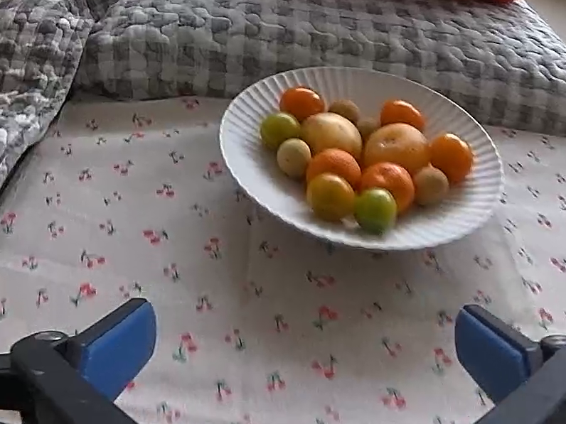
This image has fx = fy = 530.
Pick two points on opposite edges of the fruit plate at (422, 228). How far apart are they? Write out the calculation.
Physical span ≈ 20.9 cm
Edge pixels: (219, 137), (502, 180)
Span in pixels = √((502 − 219)² + (180 − 137)²) = 286 px
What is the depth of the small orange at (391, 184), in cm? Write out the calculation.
Physical span ≈ 3.8 cm
Edge pixels: (366, 169), (414, 198)
Span in pixels = √((414 − 366)² + (198 − 169)²) = 56 px
Distance = focal length × physical span ÷ span in pixels = 530 × 3.8 ÷ 56 = 36.0 cm
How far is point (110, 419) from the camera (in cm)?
6.7
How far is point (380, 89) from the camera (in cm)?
45.7
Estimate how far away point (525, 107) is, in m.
0.494
